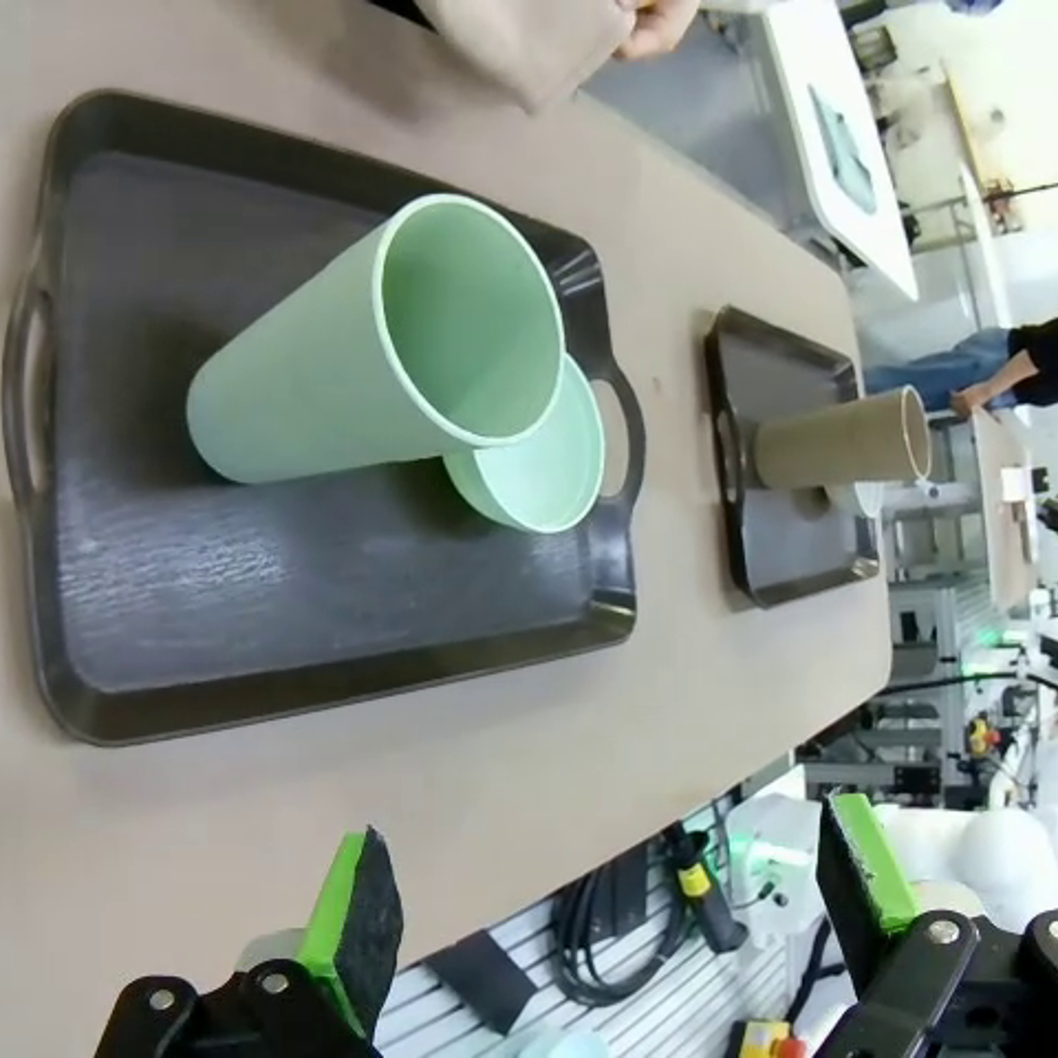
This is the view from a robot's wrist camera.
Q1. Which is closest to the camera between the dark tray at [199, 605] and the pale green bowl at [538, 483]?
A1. The dark tray.

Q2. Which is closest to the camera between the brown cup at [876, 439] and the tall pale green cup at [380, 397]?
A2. The tall pale green cup.

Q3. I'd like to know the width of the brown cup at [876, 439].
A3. 7.4 cm.

